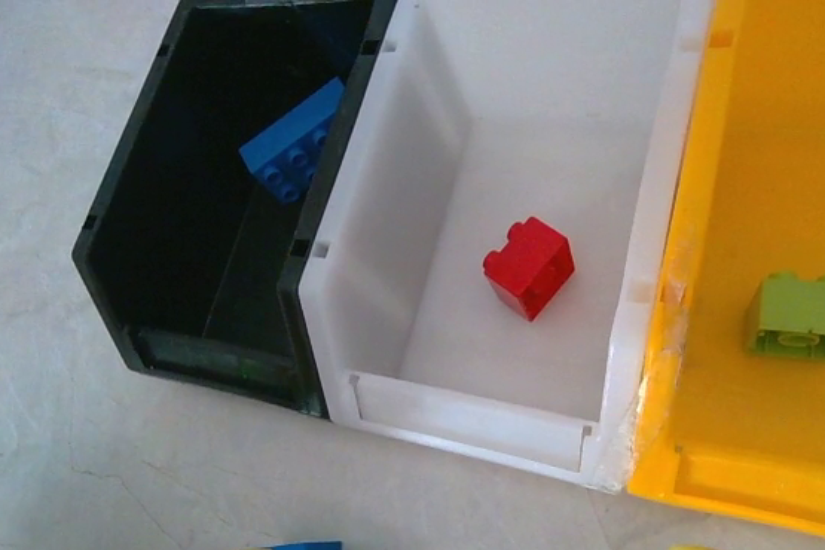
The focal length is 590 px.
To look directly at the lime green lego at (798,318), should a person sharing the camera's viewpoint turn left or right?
right
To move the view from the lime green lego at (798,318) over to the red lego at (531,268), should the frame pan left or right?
left
